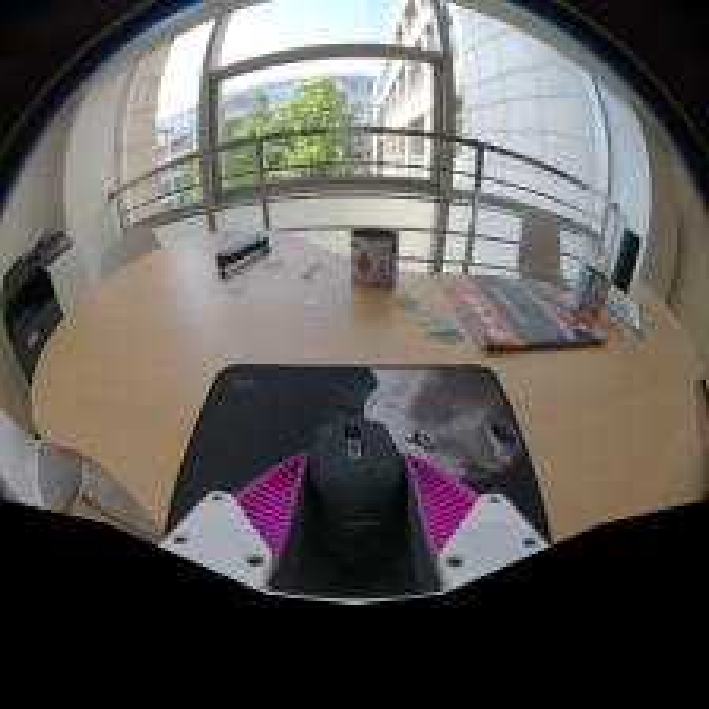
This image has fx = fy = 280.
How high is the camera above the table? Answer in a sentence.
The lens's height over the table is 19.7 cm.
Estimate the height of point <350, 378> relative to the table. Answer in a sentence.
Point <350, 378> is 0.0 cm above the table.
